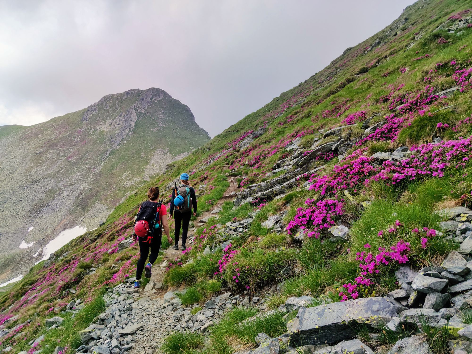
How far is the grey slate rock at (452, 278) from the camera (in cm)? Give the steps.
Edges: (441, 273), (464, 280)
Real size: about 31.4 cm
Size in pixels = sqrt((464 - 441)^2 + (280 - 273)^2) = 24 px
Focal length: about 200 px
Distance = focal length * real size / size in pixels = 200 * 31.4 / 24 = 261.7 cm
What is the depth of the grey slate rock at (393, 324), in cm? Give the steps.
Edges: (384, 325), (400, 325)
Real size: about 19.1 cm
Size in pixels = 400 - 384 = 16 px
Distance = focal length * real size / size in pixels = 200 * 19.1 / 16 = 238.8 cm
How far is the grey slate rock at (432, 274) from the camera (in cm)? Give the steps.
Edges: (422, 274), (443, 278)
Real size: about 30.6 cm
Size in pixels = sqrt((443 - 422)^2 + (278 - 274)^2) = 21 px
Distance = focal length * real size / size in pixels = 200 * 30.6 / 21 = 291.4 cm
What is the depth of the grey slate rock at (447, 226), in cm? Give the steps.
Edges: (439, 224), (458, 225)
Real size: about 33.2 cm
Size in pixels = sqrt((458 - 439)^2 + (225 - 224)^2) = 19 px
Distance = focal length * real size / size in pixels = 200 * 33.2 / 19 = 349.5 cm
